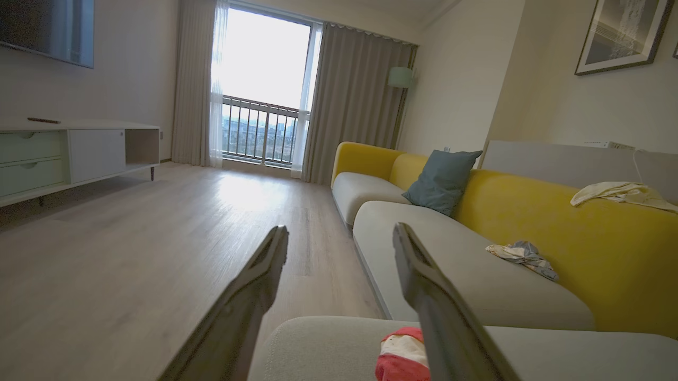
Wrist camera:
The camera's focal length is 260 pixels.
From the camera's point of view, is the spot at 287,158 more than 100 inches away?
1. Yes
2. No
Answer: 1. Yes
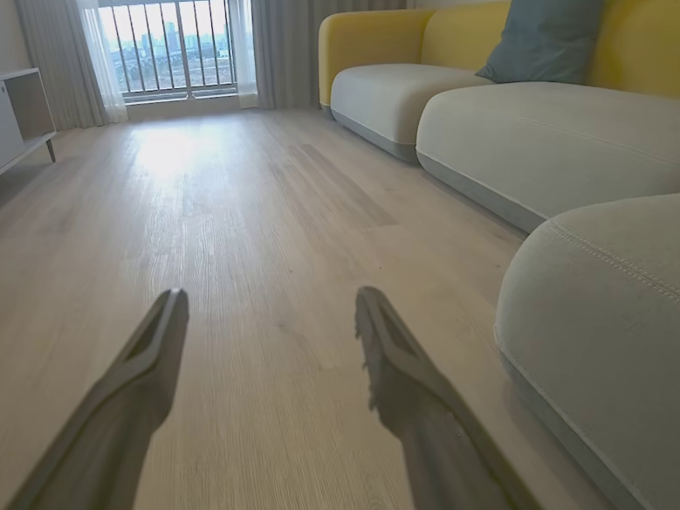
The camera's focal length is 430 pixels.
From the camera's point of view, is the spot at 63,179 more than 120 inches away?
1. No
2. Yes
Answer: 1. No
